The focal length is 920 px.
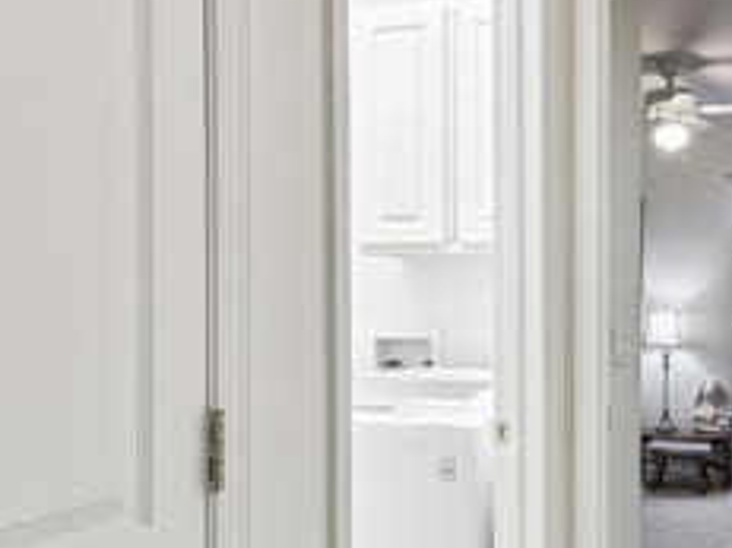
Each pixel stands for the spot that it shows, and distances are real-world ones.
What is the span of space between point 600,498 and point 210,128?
1531 millimetres

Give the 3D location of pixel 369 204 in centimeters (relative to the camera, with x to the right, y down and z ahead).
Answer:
(3, -22, 303)

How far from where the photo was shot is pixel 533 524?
2137 mm

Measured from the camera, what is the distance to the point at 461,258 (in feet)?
10.2

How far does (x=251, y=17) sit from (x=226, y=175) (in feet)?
0.71

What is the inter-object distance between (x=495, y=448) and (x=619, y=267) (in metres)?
0.85

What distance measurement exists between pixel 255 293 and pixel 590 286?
4.14 feet

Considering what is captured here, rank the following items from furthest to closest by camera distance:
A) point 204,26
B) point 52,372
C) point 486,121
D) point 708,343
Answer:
1. point 708,343
2. point 486,121
3. point 204,26
4. point 52,372

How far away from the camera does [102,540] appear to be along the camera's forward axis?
3.32 ft

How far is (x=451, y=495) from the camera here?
229 centimetres

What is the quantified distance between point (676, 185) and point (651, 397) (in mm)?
1520

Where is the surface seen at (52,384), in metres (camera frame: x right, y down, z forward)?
(-0.28, 0.11, 0.96)

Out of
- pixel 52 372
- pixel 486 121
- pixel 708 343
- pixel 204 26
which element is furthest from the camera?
pixel 708 343

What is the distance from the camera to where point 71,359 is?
98cm

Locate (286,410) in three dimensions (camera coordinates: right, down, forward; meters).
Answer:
(-0.09, 0.18, 1.28)

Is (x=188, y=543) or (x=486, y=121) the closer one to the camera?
(x=188, y=543)

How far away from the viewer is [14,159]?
94cm

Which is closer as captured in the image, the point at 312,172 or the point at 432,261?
the point at 312,172

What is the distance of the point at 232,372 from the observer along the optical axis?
119 centimetres

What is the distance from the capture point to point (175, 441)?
3.63 feet

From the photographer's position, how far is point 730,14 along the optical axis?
3835mm

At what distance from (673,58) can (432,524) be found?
3.16 meters

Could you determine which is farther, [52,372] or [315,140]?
[315,140]
